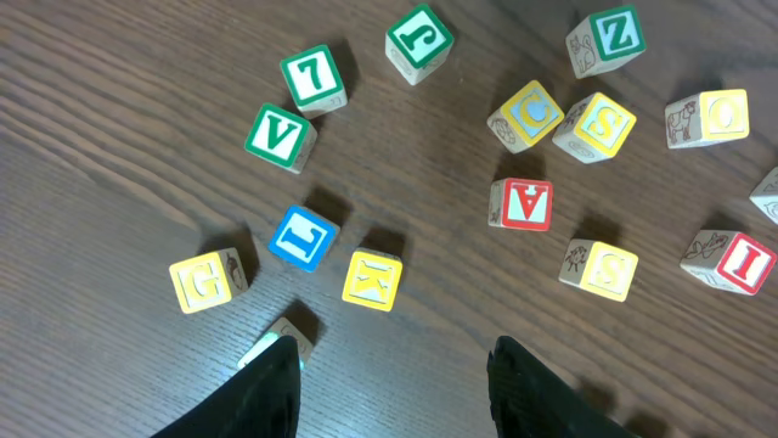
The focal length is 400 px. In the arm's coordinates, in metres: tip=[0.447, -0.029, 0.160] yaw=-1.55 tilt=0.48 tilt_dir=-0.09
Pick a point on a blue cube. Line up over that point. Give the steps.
Blue cube: at (300, 242)
Where the gripper would land: (375, 281)
Offset right in the picture ≈ -0.045 m
Offset up in the picture ≈ 0.022 m
Picture right, in the arm's axes = (cos(yaw), sin(yaw)) = (cos(-1.55), sin(-1.55)) = (0.021, -1.000)
Picture up, in the arm's axes = (-sin(yaw), cos(yaw)) = (1.000, 0.021)
Move = offset right · picture right + offset up · picture up = -0.045 · (0.021, -1.000) + 0.022 · (1.000, 0.021) = (0.021, 0.045) m
Target = tip + move = (0.447, -0.029) + (0.021, 0.045) = (0.468, 0.016) m
Length of the move = √(0.021² + 0.045²) = 0.050 m
Lined up before moving (within 0.02 m)? 0.050 ≥ 0.02, so no
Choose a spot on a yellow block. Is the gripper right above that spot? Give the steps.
Yellow block: at (373, 268)
Where the gripper would land: (375, 281)
Offset right in the picture ≈ -0.002 m
Offset up in the picture ≈ 0.008 m
Picture right, in the arm's axes = (cos(yaw), sin(yaw)) = (cos(-1.55), sin(-1.55)) = (0.021, -1.000)
Picture up, in the arm's axes = (-sin(yaw), cos(yaw)) = (1.000, 0.021)
Move = offset right · picture right + offset up · picture up = -0.002 · (0.021, -1.000) + 0.008 · (1.000, 0.021) = (0.008, 0.002) m
Target = tip + move = (0.447, -0.029) + (0.008, 0.002) = (0.455, -0.027) m
Length of the move = √(0.008² + 0.002²) = 0.008 m
Lined up (within 0.02 m)? 0.008 < 0.02, so yes
